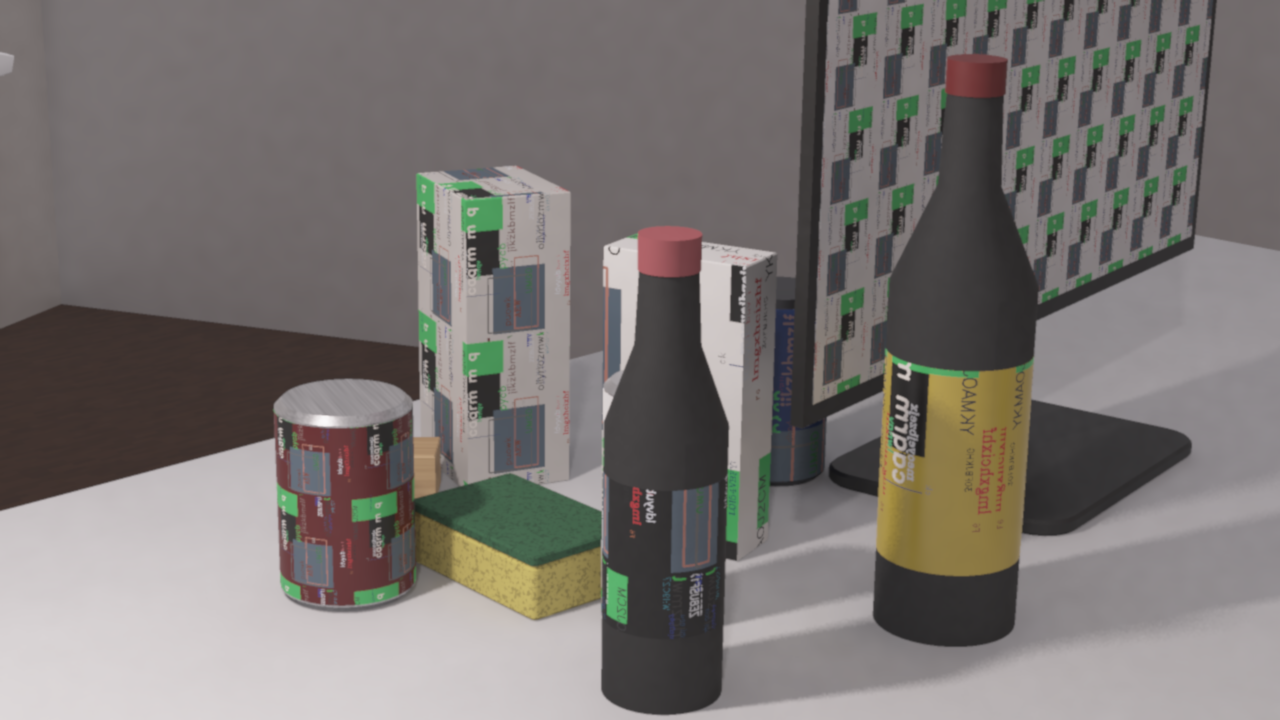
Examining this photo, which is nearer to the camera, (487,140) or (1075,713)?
(1075,713)

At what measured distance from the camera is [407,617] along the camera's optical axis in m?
1.109

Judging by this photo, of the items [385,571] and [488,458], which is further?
[488,458]

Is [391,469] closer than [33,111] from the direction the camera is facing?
Yes

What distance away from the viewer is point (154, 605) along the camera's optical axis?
112.0 centimetres

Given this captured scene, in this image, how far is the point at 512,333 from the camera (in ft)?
4.174

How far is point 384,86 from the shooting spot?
14.237 feet

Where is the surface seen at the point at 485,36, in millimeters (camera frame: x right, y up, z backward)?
(-314, 658, -4231)

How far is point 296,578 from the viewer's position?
1115 millimetres

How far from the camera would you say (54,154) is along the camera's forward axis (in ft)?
15.310

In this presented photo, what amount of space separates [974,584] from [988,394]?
10.3 cm

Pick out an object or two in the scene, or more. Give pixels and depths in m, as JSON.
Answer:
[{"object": "bottle", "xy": [957, 389], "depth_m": 1.043}, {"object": "monitor", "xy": [1063, 185], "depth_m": 1.331}]

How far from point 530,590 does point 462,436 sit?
20.6 centimetres

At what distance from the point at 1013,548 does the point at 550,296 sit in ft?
1.129

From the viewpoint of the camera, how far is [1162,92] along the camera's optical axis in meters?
1.433

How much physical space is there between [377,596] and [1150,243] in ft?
2.119

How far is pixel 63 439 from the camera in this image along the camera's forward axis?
12.654 ft

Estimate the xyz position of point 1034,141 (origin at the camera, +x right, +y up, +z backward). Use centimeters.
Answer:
(24.4, 13.5, -128.5)
